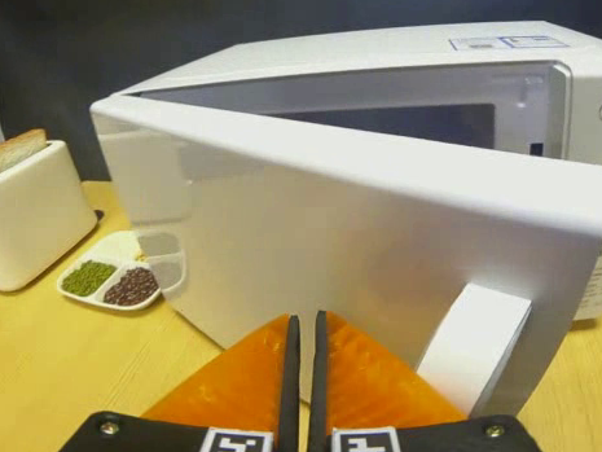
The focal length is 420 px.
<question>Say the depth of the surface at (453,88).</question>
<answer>8.5 in.</answer>
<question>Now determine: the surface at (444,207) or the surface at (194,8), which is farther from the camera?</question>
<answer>The surface at (194,8).</answer>
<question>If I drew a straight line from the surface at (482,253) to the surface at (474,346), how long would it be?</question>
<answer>1.2 in.</answer>
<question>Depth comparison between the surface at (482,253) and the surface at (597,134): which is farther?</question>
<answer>The surface at (597,134).</answer>
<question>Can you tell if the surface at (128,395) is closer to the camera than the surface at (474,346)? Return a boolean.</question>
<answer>False</answer>
